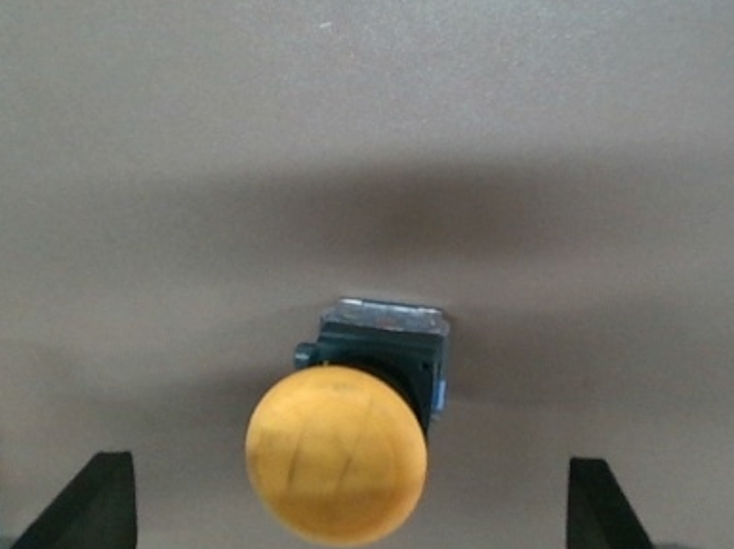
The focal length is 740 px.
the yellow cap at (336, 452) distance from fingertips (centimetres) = 2
